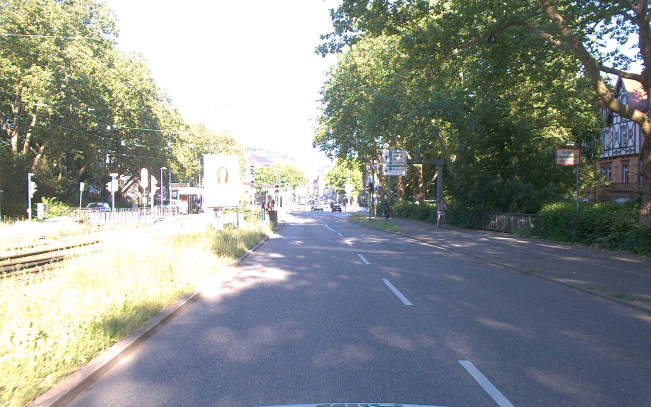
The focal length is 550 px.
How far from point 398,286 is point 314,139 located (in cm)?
5353

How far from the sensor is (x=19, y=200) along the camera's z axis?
49.9 meters

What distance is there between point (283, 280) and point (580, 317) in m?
5.52

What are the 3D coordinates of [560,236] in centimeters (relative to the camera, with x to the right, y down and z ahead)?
(910, 138, 2169)

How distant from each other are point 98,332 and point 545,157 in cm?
3131

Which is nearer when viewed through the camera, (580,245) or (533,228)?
(580,245)

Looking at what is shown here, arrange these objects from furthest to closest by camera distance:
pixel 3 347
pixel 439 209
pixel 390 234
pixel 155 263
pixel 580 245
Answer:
pixel 439 209 > pixel 390 234 > pixel 580 245 > pixel 155 263 > pixel 3 347

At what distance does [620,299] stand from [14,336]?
894 centimetres

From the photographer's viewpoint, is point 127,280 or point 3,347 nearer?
point 3,347

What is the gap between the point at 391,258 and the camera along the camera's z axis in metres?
16.0

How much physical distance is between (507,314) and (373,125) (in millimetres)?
24781

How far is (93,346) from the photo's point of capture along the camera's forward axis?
17.2 feet

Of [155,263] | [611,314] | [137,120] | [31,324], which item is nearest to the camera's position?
[31,324]

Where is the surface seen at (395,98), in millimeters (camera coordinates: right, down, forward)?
(3671, -5545, 31188)

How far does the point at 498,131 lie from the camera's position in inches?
1226

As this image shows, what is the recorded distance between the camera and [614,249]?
17523 mm

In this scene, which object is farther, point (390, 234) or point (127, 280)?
point (390, 234)

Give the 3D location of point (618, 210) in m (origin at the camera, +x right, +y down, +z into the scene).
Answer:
(10.27, 0.36, 19.51)

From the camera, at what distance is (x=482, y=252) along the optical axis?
58.3 feet

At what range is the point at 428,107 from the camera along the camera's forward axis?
2816 centimetres

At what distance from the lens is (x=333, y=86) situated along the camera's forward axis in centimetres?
4660

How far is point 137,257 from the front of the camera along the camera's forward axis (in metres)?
10.4

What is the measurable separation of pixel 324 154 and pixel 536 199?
36.6m
